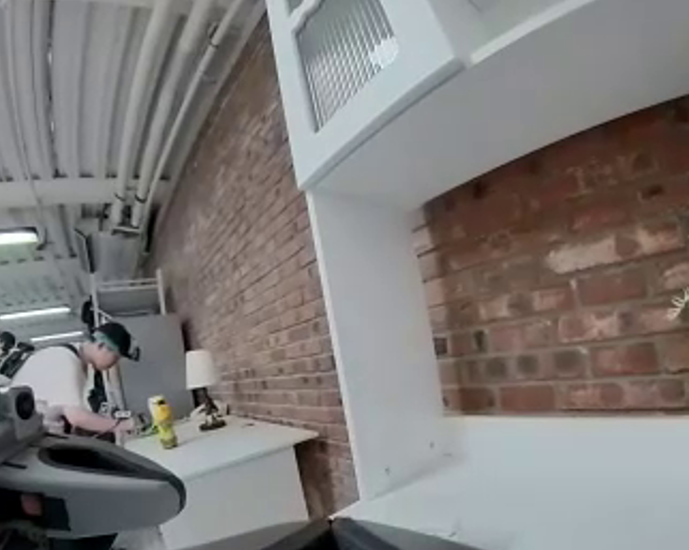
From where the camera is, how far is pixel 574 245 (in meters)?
0.50

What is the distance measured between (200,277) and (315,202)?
1722mm

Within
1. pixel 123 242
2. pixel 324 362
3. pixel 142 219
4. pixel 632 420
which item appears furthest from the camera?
pixel 123 242

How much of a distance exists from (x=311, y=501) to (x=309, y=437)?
1.239 ft

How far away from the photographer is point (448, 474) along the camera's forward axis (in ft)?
1.57

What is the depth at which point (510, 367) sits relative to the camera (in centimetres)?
57.2

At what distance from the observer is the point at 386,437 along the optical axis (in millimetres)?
484

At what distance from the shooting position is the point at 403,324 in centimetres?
58.4

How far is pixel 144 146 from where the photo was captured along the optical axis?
2425mm

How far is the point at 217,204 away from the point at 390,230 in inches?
54.68

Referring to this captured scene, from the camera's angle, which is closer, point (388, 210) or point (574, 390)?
point (574, 390)

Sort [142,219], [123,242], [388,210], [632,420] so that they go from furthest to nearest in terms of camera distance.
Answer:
[123,242] > [142,219] > [388,210] > [632,420]

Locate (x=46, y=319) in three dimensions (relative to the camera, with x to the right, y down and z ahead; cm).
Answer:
(-422.5, 38.6, 361.1)

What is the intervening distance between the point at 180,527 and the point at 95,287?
2.65 meters

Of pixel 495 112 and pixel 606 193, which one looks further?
pixel 606 193

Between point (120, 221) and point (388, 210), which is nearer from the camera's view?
point (388, 210)

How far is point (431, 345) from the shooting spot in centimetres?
62.2

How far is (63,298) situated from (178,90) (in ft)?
13.03

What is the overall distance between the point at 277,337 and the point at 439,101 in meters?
1.06

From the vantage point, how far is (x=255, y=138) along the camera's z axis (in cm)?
138.5

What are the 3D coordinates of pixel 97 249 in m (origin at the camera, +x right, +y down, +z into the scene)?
(-2.863, -0.439, 3.326)

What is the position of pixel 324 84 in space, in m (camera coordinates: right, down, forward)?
(-0.029, -0.296, 0.492)

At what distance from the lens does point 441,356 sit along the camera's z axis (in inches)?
27.24
